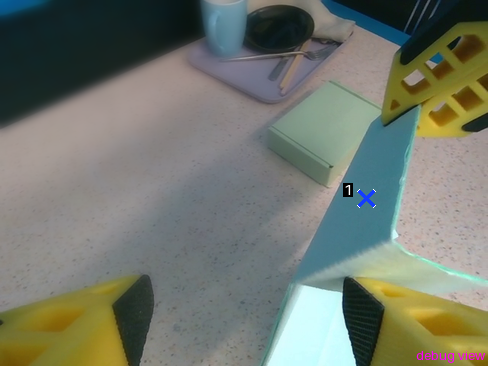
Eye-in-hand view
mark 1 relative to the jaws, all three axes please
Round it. Should be 4 cm to the right, 2 cm up and 3 cm forward.
